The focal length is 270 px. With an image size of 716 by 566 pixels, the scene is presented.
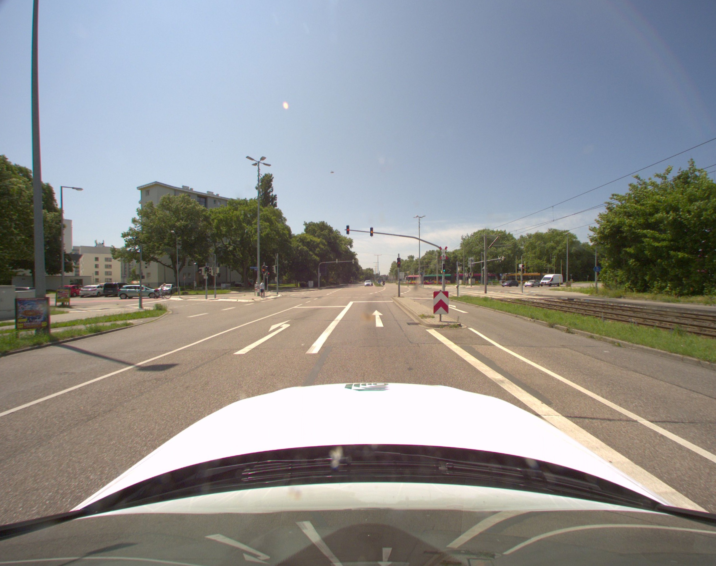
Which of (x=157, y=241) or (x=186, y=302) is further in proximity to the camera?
(x=157, y=241)

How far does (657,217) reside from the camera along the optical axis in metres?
20.8

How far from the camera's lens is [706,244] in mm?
19293

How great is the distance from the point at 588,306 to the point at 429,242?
13.0m

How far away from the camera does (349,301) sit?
1952cm

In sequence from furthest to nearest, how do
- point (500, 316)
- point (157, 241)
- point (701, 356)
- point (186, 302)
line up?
point (157, 241)
point (186, 302)
point (500, 316)
point (701, 356)

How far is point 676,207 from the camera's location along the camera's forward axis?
19.4 metres

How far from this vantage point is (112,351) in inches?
248

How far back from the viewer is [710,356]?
5035mm

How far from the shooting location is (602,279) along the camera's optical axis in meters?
27.9

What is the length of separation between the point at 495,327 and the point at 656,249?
970 inches

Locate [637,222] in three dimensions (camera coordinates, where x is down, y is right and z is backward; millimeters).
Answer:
(-4892, 23256, -22651)

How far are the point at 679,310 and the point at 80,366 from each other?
22.9m

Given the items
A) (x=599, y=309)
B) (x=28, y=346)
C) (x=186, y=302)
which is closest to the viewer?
(x=28, y=346)

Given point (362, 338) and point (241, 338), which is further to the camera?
point (241, 338)

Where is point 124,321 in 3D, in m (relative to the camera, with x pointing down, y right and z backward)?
(1.72, -10.45, -11.74)

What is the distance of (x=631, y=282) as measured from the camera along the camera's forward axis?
24.5m

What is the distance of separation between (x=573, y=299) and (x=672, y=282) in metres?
8.34

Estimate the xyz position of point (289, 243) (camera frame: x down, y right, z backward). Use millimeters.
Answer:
(-7594, -15157, -55120)

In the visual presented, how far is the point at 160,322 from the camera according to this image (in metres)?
11.4

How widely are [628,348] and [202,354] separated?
9.72 meters

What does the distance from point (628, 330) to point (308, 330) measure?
930 centimetres
